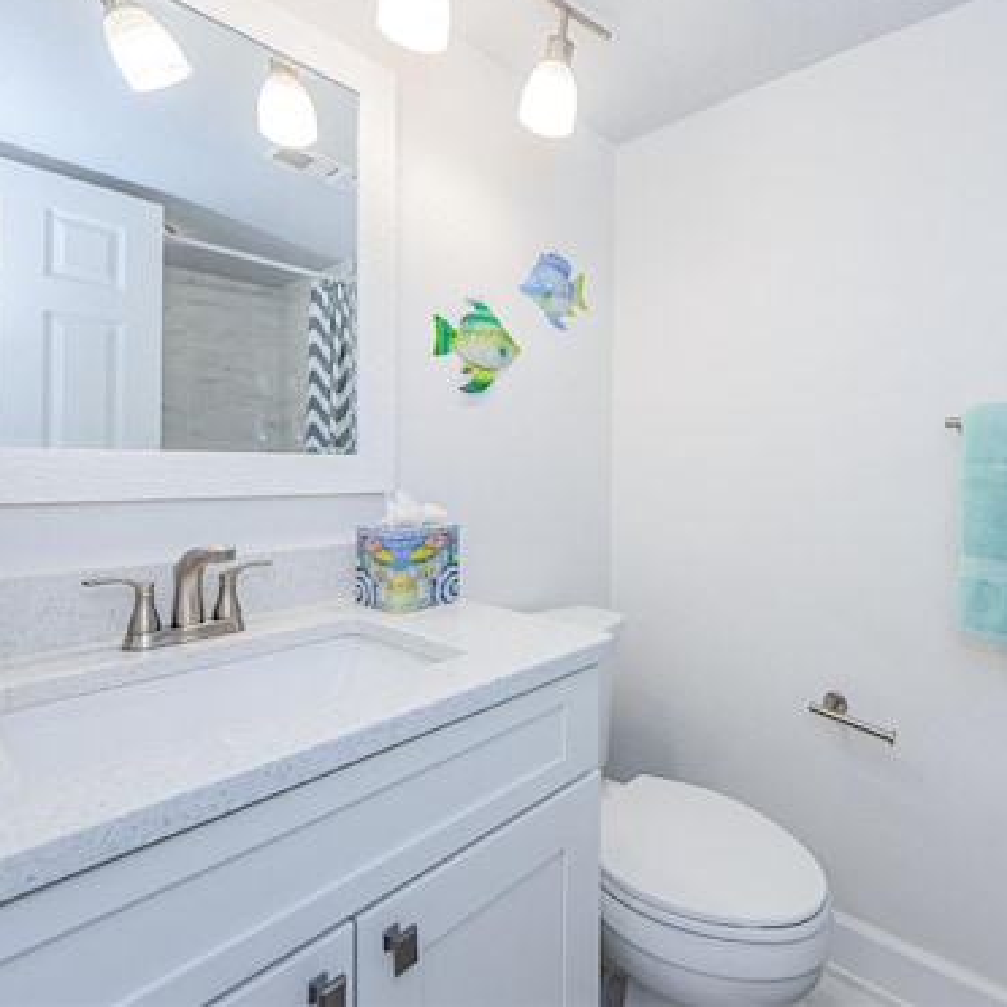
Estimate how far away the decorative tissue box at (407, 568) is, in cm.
117.7
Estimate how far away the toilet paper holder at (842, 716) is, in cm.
145.1
